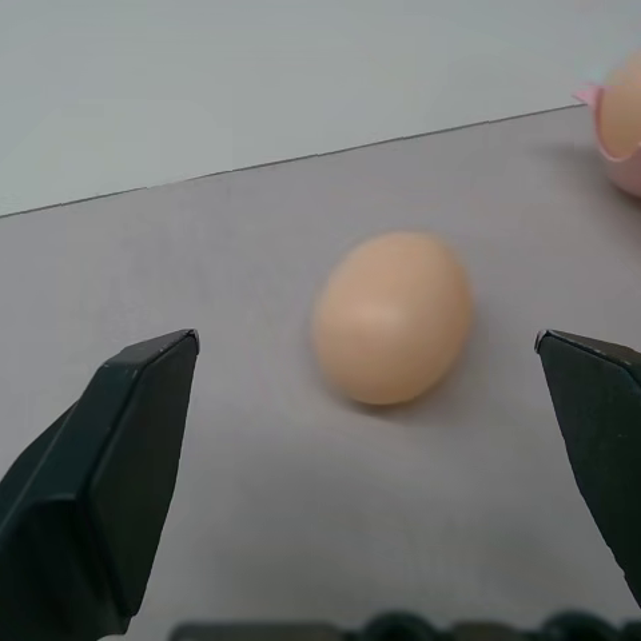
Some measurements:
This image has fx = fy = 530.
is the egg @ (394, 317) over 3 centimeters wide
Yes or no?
Yes.
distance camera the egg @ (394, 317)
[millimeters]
The egg @ (394, 317) sits 129 millimeters from the camera.
